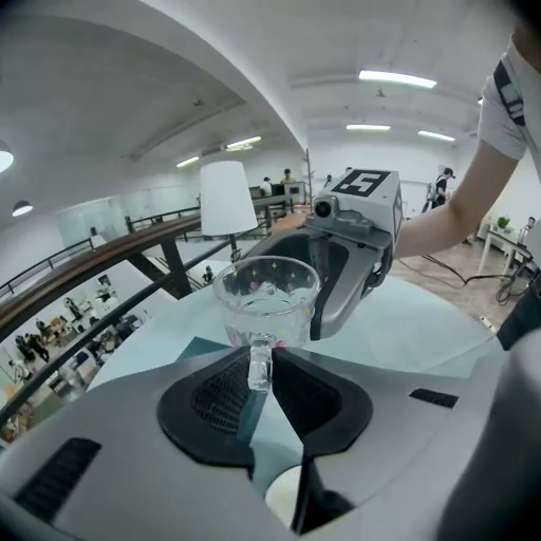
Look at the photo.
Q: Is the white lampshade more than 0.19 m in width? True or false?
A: false
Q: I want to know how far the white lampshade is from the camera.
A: Its depth is about 0.36 m.
